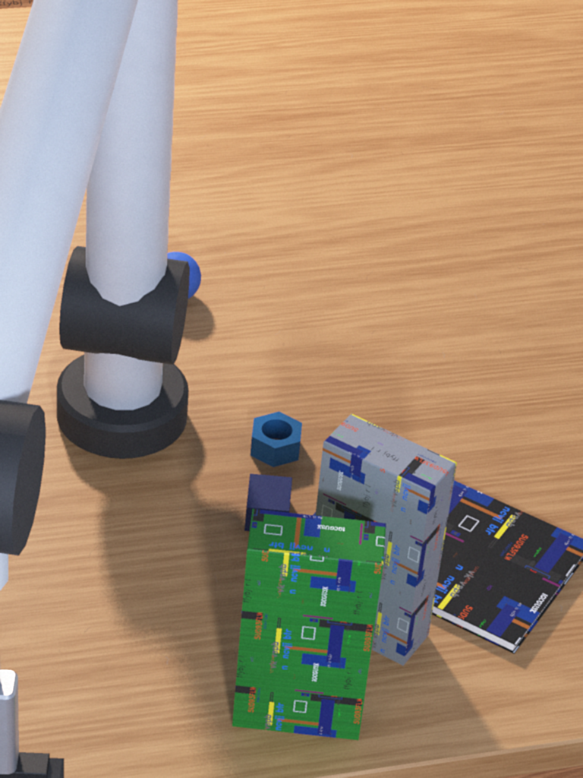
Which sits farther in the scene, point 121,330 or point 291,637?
point 121,330

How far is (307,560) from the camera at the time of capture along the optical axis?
4.585 feet

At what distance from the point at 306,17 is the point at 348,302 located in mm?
472

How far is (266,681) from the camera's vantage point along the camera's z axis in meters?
1.474

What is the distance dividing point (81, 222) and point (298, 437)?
0.353 meters

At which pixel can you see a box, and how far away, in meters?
(307, 623), 1.435 meters

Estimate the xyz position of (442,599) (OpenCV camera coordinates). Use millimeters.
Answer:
(111, 154, 1602)

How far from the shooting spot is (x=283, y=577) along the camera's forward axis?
1.409 m

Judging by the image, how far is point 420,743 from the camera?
1.508 metres

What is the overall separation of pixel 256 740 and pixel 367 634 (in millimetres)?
125

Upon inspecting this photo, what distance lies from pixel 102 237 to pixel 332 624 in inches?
13.88

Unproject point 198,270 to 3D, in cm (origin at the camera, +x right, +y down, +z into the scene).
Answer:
(-7.9, -10.1, 184.8)

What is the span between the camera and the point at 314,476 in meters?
1.708

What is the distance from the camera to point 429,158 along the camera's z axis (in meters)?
2.059

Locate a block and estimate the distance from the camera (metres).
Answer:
(267, 494), 1.651 metres

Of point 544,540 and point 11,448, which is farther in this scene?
point 544,540

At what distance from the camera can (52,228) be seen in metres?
1.208

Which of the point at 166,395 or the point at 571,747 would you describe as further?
the point at 166,395

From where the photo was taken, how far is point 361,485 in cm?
148.4
